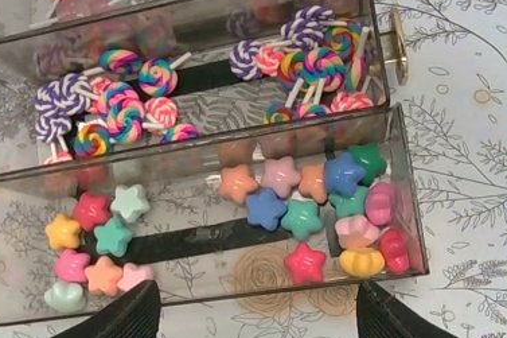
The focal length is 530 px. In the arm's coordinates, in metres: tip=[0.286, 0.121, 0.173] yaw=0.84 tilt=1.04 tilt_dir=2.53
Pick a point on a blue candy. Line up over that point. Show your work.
Blue candy: at (265, 206)
Going straight down, the gripper lands at: (314, 299)
Gap right in the picture ~ -0.025 m
Gap up in the picture ~ 0.052 m
Picture right, in the arm's axes = (cos(yaw), sin(yaw)) = (cos(0.84), sin(0.84)) = (0.667, 0.745)
Picture up, in the arm's axes = (-sin(yaw), cos(yaw)) = (-0.745, 0.667)
Move = gap right * picture right + gap up * picture up = -0.025 * (0.667, 0.745) + 0.052 * (-0.745, 0.667) = (-0.055, 0.016) m
Target = tip + move = (0.286, 0.121) + (-0.055, 0.016) = (0.231, 0.137) m
Distance to move = sqrt((-0.055)**2 + 0.016**2) = 0.057 m
Lined up before moving (within 0.02 m)? 0.057 >= 0.02, so no
